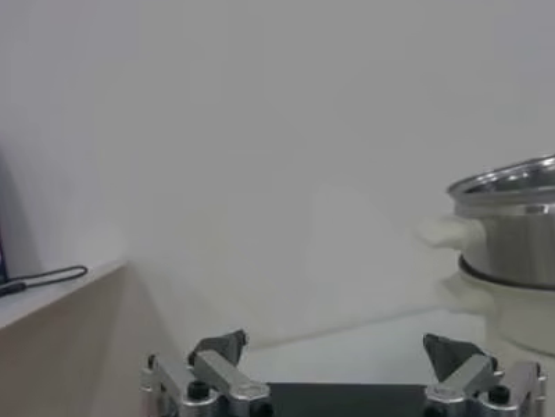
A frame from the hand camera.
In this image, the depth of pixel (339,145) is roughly 722 millimeters.
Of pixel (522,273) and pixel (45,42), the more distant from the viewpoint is pixel (45,42).
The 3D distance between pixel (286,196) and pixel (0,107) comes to 493 millimeters.
